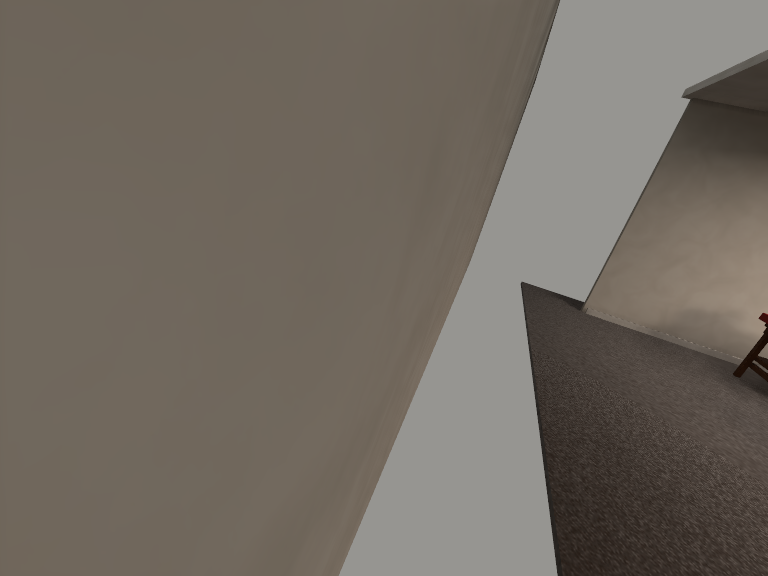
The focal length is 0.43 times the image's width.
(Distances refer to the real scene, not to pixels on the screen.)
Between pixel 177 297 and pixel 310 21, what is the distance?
0.10m

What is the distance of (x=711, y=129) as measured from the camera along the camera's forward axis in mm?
4227

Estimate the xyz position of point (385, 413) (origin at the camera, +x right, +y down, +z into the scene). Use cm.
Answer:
(0.4, 31.8, 87.4)

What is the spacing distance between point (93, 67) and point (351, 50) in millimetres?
109

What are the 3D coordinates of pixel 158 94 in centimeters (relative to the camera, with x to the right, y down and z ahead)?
(-5.1, -4.4, 7.8)

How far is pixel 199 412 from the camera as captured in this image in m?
0.13

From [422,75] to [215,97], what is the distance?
7.69 inches

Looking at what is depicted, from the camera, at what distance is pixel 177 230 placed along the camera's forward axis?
0.10m

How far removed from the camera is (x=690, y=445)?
280.9 centimetres

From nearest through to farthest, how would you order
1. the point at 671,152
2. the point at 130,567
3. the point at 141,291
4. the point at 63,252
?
the point at 63,252 → the point at 141,291 → the point at 130,567 → the point at 671,152

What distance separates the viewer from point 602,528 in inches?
74.72

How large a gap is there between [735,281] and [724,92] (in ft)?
7.90

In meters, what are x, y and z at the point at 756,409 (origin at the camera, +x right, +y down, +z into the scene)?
(4.001, 1.305, 3.704)

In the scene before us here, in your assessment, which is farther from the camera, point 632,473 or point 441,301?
point 632,473

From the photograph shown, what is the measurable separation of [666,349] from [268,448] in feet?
19.75

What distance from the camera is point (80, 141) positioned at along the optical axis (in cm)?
6.7

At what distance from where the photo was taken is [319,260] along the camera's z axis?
18.9 centimetres

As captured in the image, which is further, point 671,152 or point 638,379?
point 671,152

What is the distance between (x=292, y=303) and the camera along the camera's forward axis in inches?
6.94

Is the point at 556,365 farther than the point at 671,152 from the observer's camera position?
No

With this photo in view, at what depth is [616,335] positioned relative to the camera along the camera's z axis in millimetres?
4735

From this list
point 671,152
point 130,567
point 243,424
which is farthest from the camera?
point 671,152
